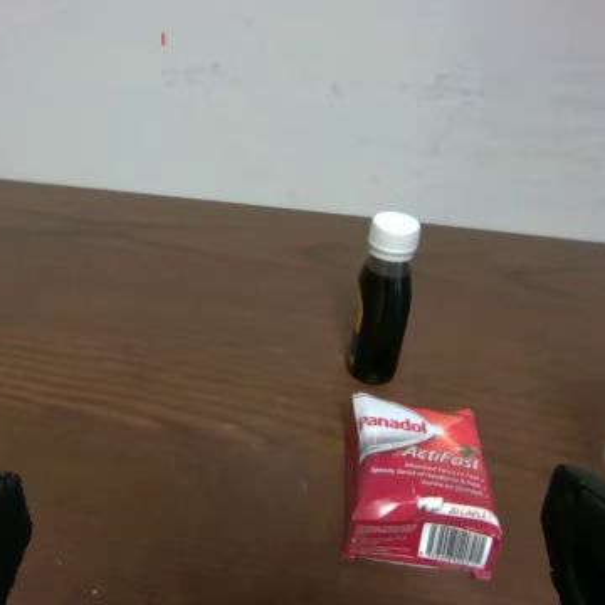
- Determine the physical width of the bottle at [382, 310]. I need it in meters.
- 0.031m
- Give me the width of the white cap at [394, 227], please. I need it in meters.
- 0.029m
- Kindly provide the distance between the bottle at [382, 310] and the white cap at [394, 227]. I need it in meters.
- 0.052m
